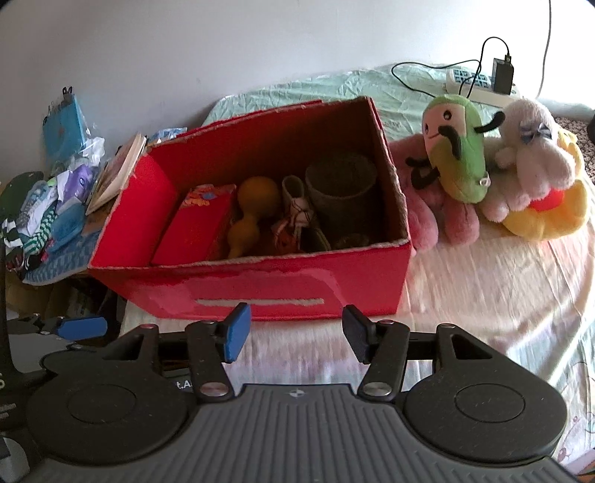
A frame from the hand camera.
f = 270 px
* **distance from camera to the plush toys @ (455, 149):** 8.7in.
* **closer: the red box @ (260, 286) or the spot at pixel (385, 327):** The spot at pixel (385, 327).
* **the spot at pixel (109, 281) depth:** 9.3in.
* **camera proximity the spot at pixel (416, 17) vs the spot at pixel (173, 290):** The spot at pixel (173, 290).
